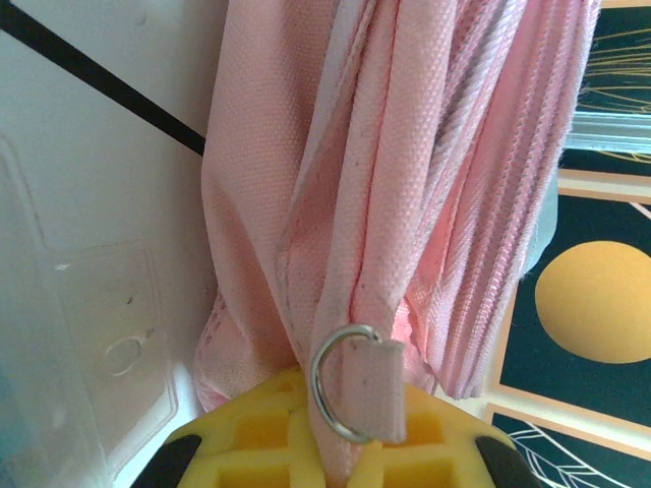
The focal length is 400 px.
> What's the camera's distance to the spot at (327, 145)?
6.3 centimeters.
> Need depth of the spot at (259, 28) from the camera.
6.9 centimeters.
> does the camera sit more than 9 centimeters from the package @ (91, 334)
Nope.
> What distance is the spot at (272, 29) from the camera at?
6.9 centimeters.
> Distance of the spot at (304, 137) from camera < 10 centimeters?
Yep.
